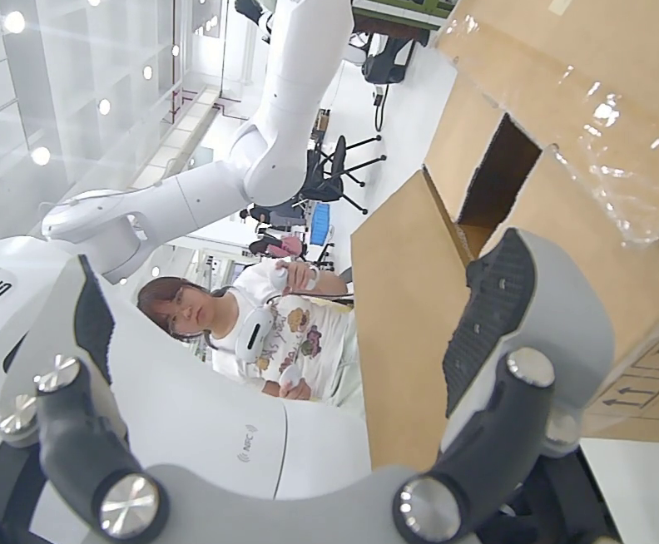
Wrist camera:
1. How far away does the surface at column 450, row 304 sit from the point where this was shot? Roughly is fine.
31 centimeters.
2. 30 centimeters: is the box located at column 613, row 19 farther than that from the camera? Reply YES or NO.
NO.
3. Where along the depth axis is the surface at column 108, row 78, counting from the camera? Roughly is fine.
It's about 532 centimeters away.
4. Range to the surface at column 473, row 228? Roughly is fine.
Its depth is about 35 centimeters.
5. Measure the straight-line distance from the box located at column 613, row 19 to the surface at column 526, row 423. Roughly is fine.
The distance is about 19 centimeters.
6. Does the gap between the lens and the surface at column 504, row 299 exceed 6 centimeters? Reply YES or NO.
YES.
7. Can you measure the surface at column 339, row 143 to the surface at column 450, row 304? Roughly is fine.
Estimated: 313 centimeters.
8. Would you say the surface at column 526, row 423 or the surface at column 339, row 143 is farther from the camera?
The surface at column 339, row 143, it's more distant.
